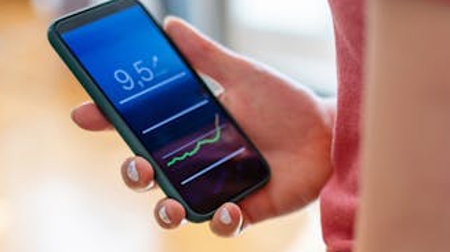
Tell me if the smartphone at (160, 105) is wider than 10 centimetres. no
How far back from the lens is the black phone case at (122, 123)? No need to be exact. 98 centimetres
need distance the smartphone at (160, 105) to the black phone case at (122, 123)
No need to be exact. 3 centimetres
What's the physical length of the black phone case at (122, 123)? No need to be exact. 15 centimetres
